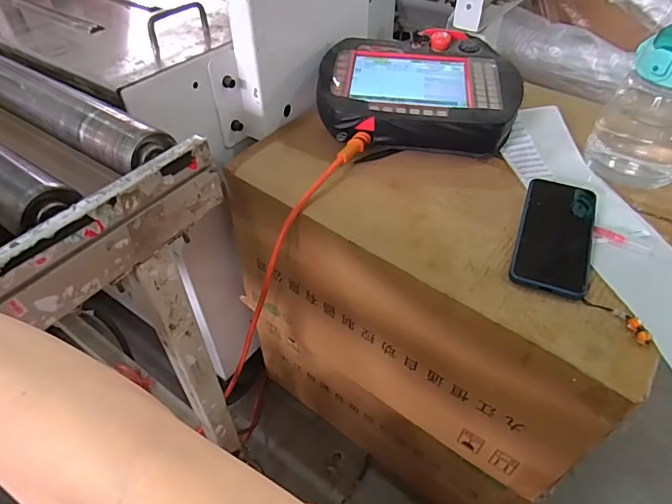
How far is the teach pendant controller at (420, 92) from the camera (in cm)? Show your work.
Edges: (318, 80), (523, 97)
Physical span across the view ≈ 30.1 cm
Span in the image = sqrt((523 - 318)^2 + (97 - 80)^2) = 206 px
Focal length ≈ 450 px
Depth = focal length * physical span / span in the image = 450 * 30.1 / 206 = 65.8 cm
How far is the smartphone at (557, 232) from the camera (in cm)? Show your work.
Edges: (569, 185), (545, 292)
Physical span across the view ≈ 12.4 cm
Span in the image = sqrt((569 - 545)^2 + (292 - 185)^2) = 110 px
Depth = focal length * physical span / span in the image = 450 * 12.4 / 110 = 50.7 cm
